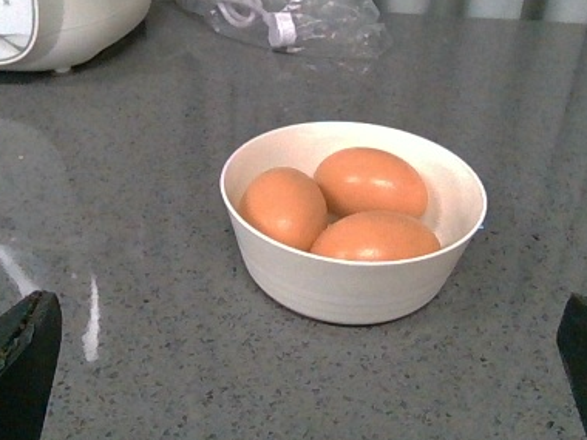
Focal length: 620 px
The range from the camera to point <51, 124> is 16.1 inches.
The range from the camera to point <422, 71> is 20.3 inches.
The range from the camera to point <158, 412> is 8.9 inches.
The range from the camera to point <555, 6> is 25.8 inches.
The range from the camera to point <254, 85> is 18.7 inches.
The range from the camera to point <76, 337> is 10.0 inches.
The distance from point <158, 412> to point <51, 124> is 10.1 inches.
